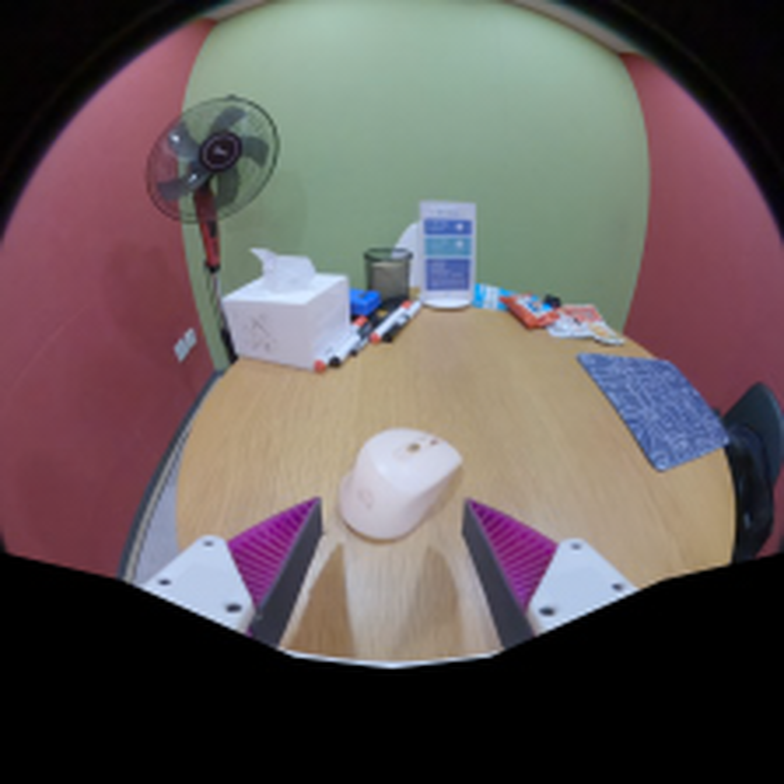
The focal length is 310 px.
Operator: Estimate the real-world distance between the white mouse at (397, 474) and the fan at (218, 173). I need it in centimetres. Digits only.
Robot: 93.8
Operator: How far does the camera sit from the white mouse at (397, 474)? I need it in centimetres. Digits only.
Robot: 21.4
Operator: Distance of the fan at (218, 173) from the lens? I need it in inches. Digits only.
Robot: 23.5
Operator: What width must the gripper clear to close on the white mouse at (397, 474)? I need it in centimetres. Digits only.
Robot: 7.0
